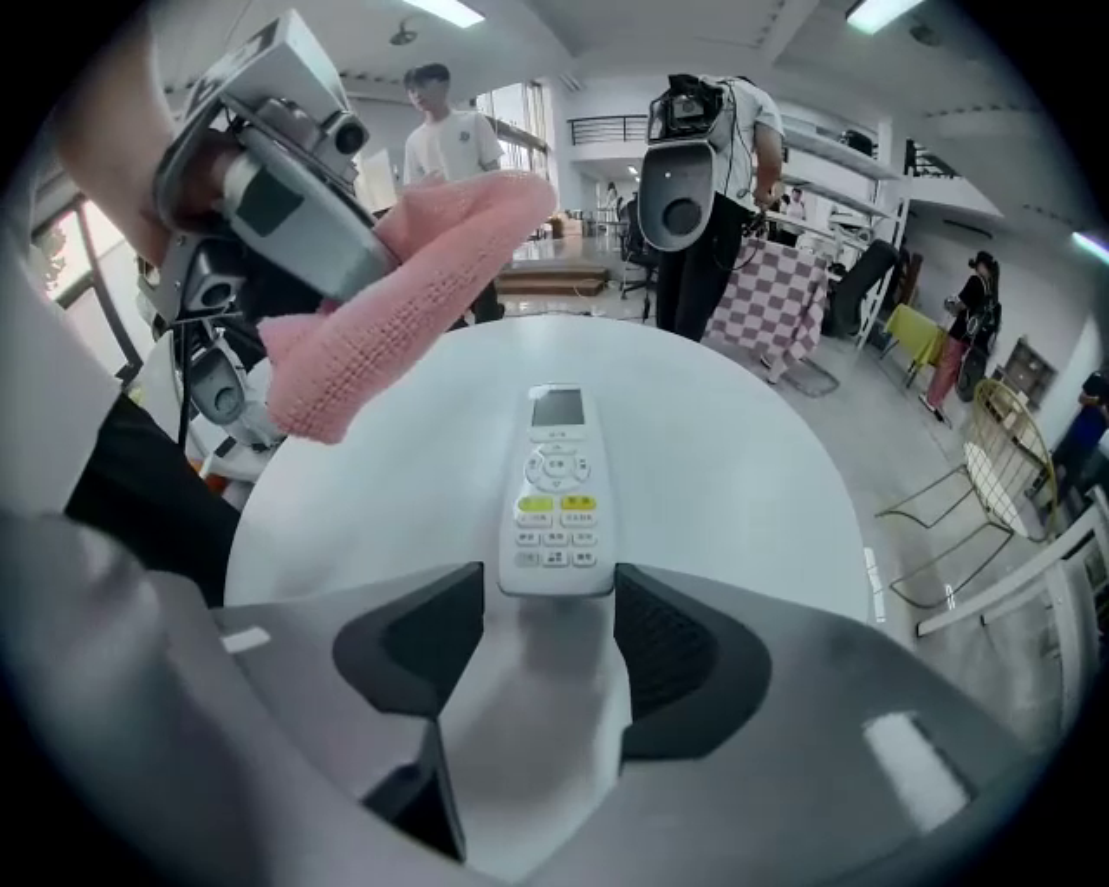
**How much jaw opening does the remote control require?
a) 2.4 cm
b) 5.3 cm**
b

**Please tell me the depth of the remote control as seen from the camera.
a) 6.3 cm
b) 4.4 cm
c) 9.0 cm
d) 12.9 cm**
d

